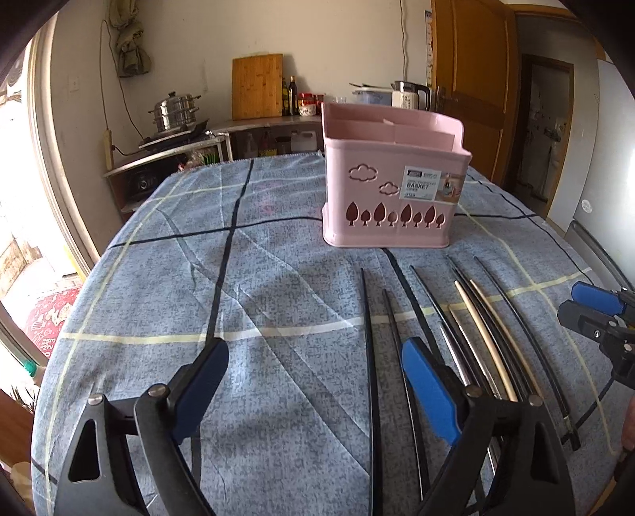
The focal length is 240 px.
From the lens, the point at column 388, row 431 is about 11.6 centimetres away.
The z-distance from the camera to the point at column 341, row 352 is 15.9 centimetres.
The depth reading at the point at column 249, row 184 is 38.6 centimetres.
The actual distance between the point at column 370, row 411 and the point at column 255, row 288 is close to 13.1 centimetres.
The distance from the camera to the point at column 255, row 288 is 20.1 centimetres.
